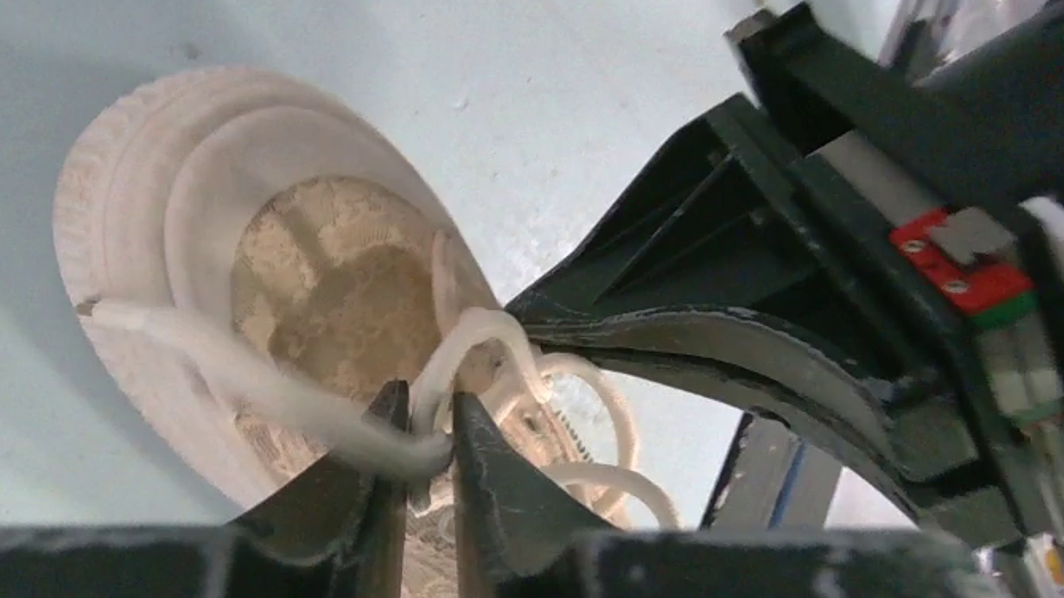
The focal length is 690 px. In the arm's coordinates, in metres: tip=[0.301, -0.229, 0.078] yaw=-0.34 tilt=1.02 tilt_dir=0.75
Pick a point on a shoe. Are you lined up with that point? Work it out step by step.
Shoe: pixel (252, 223)
Going straight down, the gripper lands at: (285, 374)
Offset right in the image ≈ -0.029 m
Offset up in the image ≈ 0.040 m
Image right, in the arm's axes = (cos(yaw), sin(yaw)) = (cos(-0.34), sin(-0.34)) = (0.943, -0.333)
Image up, in the arm's axes = (-sin(yaw), cos(yaw)) = (0.333, 0.943)
Move = offset right * image right + offset up * image up = -0.029 * (0.943, -0.333) + 0.040 * (0.333, 0.943) = (-0.014, 0.047) m
Target = tip + move = (0.301, -0.229) + (-0.014, 0.047) = (0.287, -0.182) m
Length of the move = sqrt((-0.014)^2 + 0.047^2) = 0.049 m
Lined up (within 0.02 m)? 0.049 >= 0.02, so no
